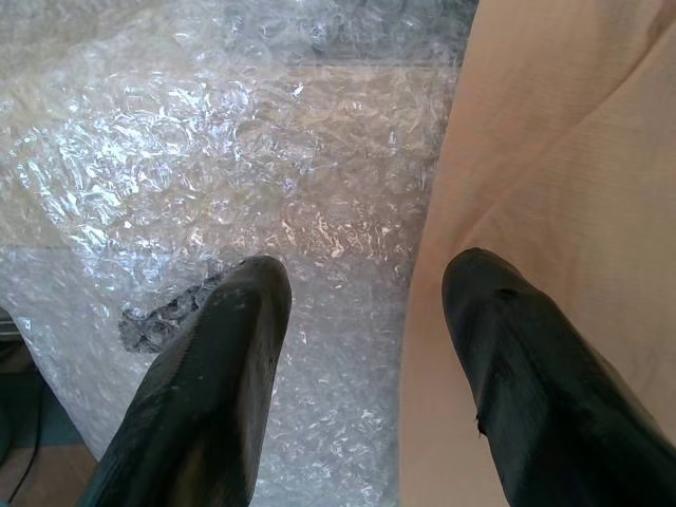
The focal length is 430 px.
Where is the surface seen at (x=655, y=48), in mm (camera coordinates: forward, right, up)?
(102, 76, 49)

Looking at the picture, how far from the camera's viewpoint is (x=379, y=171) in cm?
12.5

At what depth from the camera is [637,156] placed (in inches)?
4.66

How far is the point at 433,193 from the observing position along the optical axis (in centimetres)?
12.6

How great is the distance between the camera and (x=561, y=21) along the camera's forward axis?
0.10 meters

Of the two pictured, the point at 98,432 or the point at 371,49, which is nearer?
the point at 371,49

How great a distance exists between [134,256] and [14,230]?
4.2cm

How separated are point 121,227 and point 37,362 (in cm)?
9.5

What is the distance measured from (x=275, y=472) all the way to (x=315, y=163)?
142mm

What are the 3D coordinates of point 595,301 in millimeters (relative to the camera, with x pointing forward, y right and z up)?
(133, 79, -16)

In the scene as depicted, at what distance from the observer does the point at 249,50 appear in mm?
114

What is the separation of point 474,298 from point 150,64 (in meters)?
0.10

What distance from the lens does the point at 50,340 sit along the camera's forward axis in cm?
16.8

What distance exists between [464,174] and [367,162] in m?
0.03

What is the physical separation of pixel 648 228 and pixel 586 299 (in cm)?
2.7

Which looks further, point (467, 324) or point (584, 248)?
point (584, 248)

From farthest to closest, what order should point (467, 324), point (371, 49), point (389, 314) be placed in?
1. point (389, 314)
2. point (371, 49)
3. point (467, 324)

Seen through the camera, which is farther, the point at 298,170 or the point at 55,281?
the point at 55,281

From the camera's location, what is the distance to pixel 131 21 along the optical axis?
11.6 cm

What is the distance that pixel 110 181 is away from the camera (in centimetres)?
12.8

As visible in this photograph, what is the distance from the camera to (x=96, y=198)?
13.0cm

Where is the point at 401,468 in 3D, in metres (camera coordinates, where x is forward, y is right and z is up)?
(0.187, 0.026, -0.096)

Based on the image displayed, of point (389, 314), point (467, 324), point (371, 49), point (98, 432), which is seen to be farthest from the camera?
point (98, 432)
